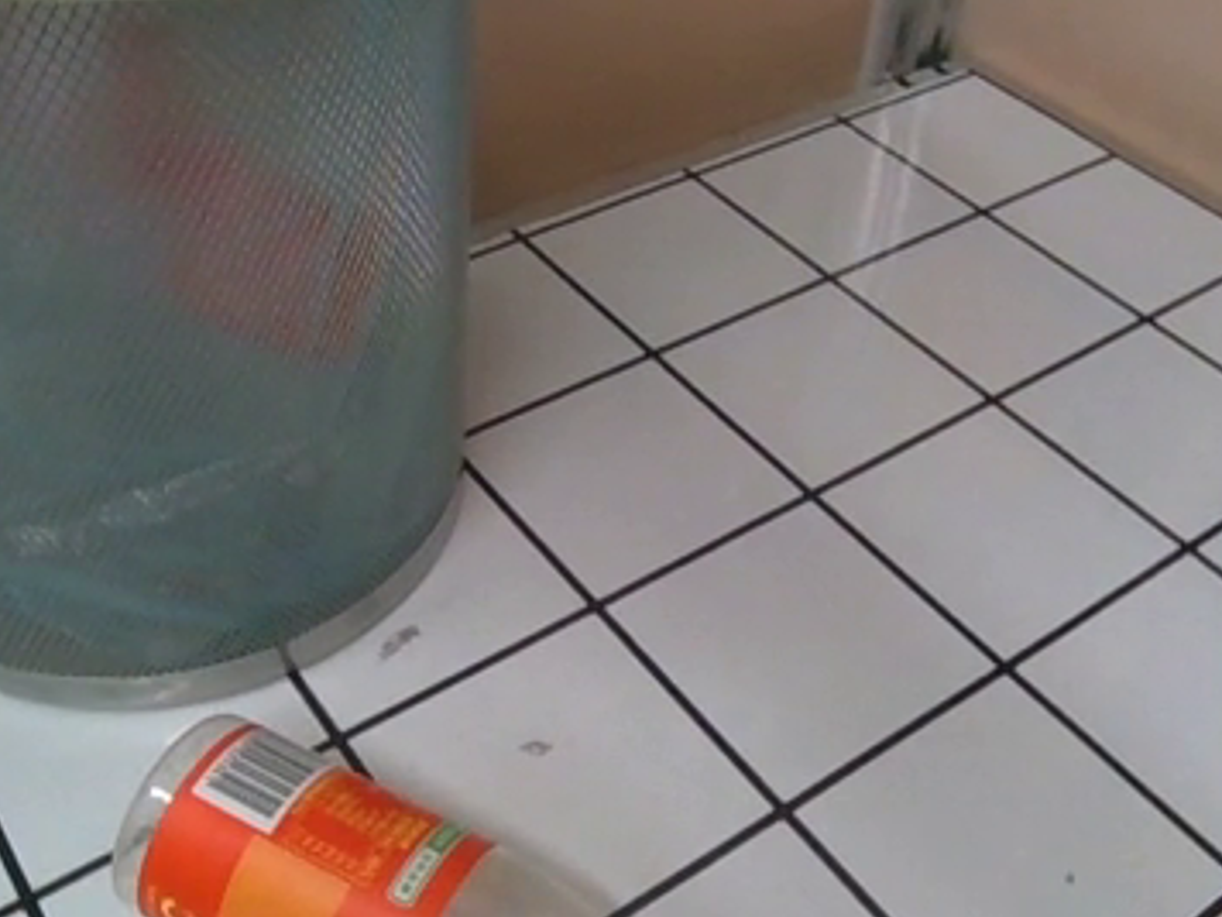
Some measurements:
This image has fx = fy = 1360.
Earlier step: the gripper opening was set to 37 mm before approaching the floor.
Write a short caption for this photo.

Empty bottle beside a mesh bin

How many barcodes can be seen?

One

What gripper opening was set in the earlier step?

37 mm

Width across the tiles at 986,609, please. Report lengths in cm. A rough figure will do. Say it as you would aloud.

nine centimetres

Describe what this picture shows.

A clear plastic bottle with an orange and red label lies on a white tiled floor next to a mesh waste bin with a liner inside.

